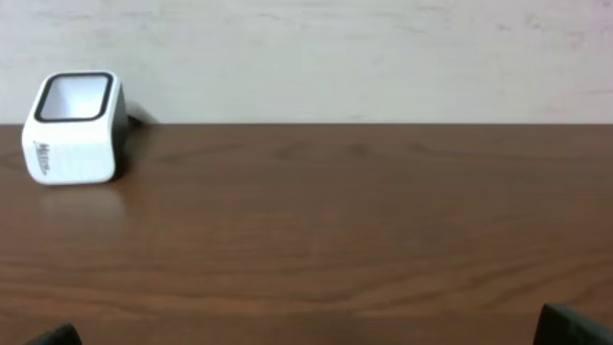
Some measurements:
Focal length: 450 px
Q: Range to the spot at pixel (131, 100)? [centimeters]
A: Roughly 57.7 cm.
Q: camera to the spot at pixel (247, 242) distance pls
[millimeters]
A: It's about 381 mm away.
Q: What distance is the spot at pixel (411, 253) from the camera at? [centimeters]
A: It's 37.2 cm away.
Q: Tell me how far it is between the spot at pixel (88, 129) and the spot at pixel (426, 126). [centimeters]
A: Looks like 41.2 cm.
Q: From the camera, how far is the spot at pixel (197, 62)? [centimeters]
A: Around 55.8 cm.
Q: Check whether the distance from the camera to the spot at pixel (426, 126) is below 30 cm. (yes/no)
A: No.
